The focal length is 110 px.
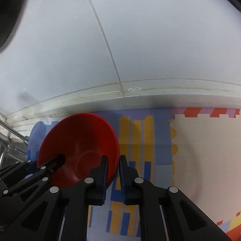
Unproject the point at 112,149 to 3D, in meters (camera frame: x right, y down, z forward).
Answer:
(-0.010, 0.035, 0.135)

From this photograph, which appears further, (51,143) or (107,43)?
(51,143)

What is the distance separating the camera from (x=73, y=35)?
109mm

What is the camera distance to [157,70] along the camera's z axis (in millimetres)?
150

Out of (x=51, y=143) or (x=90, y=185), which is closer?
(x=90, y=185)

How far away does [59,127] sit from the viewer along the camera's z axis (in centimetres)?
15.5

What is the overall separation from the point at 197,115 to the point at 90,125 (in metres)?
0.18

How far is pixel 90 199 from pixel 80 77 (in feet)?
0.56

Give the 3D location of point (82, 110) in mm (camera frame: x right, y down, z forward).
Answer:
(-75, -20, 220)

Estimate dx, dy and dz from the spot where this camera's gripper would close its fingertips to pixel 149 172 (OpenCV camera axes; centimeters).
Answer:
(4.9, 2.9, 2.1)

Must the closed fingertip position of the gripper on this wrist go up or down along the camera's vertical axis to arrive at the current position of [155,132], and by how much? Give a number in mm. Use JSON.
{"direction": "up", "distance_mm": 26}

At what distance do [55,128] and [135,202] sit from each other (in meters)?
0.15

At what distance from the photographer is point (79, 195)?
5.7cm

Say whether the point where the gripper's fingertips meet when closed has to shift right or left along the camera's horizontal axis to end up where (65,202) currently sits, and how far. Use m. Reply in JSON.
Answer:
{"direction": "left", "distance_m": 0.030}

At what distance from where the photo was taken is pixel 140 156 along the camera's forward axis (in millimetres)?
164

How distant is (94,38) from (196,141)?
0.680ft

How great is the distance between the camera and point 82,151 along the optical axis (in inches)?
6.69

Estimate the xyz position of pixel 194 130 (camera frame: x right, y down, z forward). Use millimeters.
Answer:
(122, 14, 158)

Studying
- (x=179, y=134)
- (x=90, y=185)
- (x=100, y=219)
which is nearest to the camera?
(x=90, y=185)

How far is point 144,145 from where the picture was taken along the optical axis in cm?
17.0

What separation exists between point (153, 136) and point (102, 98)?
107 millimetres

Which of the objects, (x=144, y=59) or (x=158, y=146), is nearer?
(x=144, y=59)

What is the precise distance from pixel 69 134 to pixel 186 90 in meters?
0.20

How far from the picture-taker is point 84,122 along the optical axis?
0.16 m

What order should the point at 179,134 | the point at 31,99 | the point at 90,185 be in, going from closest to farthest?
the point at 90,185 < the point at 179,134 < the point at 31,99

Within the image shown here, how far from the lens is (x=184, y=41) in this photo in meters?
0.10

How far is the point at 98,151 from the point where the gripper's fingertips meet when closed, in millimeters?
46
